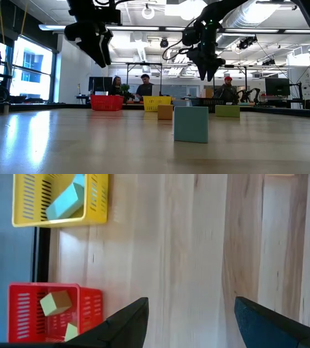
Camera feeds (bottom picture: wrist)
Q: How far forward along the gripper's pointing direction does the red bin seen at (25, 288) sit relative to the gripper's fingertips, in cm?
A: That'd be 17.6 centimeters.
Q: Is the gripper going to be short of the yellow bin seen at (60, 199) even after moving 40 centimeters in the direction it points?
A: No.
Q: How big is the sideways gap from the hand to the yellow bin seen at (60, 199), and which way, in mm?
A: Maybe 202 millimeters to the left.
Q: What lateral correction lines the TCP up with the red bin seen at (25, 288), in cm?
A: 26.9 centimeters to the left, roughly.
